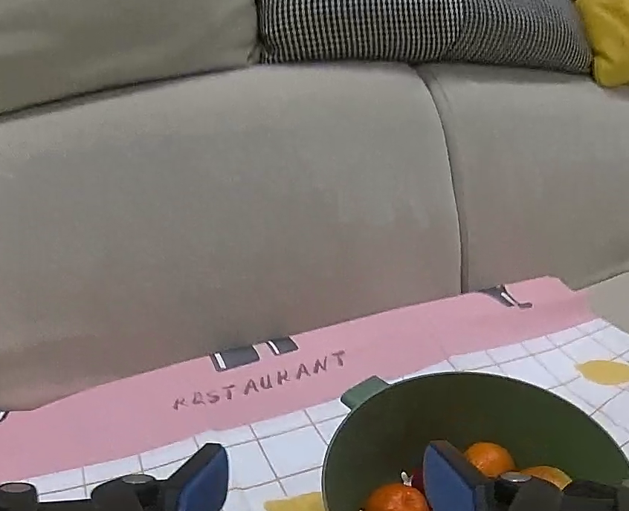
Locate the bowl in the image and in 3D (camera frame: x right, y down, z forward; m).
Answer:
(471, 412), at (0.113, 0.111, 0.376)

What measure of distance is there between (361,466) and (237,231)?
290 mm

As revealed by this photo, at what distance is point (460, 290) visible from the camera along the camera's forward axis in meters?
0.66

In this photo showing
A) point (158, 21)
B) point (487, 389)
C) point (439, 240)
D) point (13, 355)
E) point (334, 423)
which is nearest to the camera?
point (487, 389)

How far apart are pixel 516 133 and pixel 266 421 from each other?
1.557ft

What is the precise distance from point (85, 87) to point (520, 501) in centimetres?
57.7

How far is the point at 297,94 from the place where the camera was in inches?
23.29

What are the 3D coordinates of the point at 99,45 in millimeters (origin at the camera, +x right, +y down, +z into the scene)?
(-223, -225, 523)

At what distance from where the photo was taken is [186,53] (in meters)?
0.57

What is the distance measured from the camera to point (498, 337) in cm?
54.9

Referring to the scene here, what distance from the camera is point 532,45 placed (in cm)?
68.2

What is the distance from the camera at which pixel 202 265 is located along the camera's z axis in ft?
1.79

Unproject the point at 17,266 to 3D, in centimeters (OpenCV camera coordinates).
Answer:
(-28.8, 0.3, 48.6)

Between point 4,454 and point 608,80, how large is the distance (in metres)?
0.90

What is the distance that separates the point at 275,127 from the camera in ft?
1.88

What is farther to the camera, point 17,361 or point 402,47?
point 402,47

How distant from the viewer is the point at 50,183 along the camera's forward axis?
1.634 feet

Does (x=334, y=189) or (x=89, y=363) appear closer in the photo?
(x=89, y=363)
